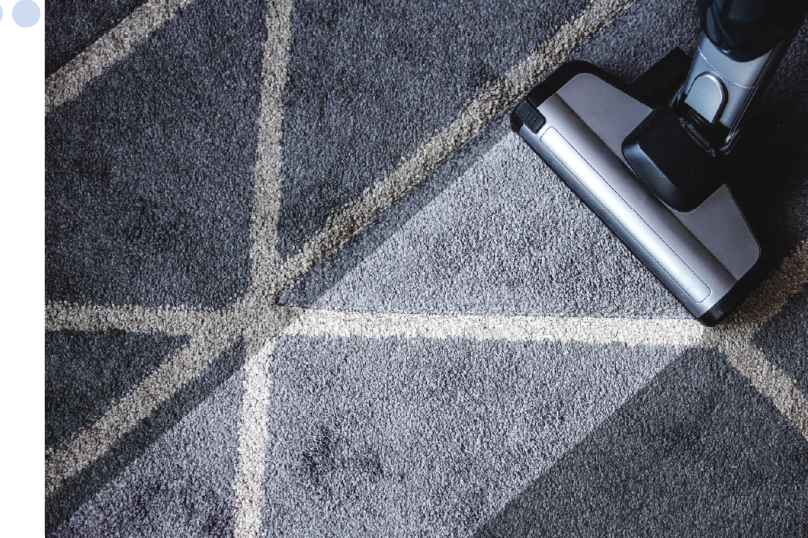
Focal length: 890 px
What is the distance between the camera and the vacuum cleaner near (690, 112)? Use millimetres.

about 714 millimetres

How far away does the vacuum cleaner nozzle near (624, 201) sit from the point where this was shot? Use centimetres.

about 74.5 centimetres

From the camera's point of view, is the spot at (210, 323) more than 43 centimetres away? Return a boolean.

true

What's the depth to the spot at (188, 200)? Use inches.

about 31.4 inches

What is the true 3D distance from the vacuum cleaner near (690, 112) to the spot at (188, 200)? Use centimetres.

about 44.6 centimetres

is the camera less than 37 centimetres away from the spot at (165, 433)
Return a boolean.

false

